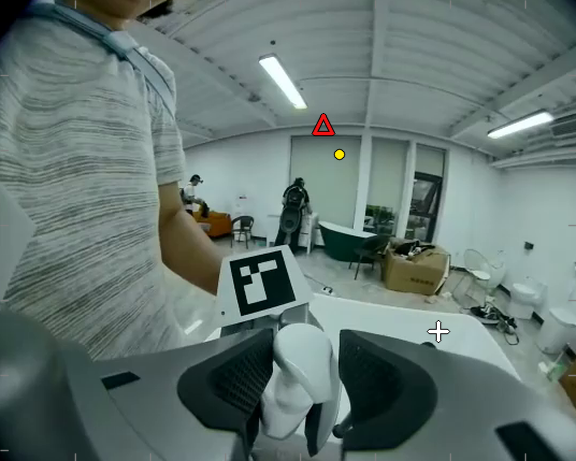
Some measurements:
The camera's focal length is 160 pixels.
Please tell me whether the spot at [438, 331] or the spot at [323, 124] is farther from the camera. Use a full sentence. Depth comparison of the spot at [438, 331] and the spot at [323, 124]: the farther is the spot at [323, 124].
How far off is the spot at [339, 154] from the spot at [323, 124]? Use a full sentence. Taking depth into account, the spot at [323, 124] and the spot at [339, 154] are 2.5 ft apart.
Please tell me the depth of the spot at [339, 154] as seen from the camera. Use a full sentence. Measured from the camera, the spot at [339, 154] is 11.1 ft away.
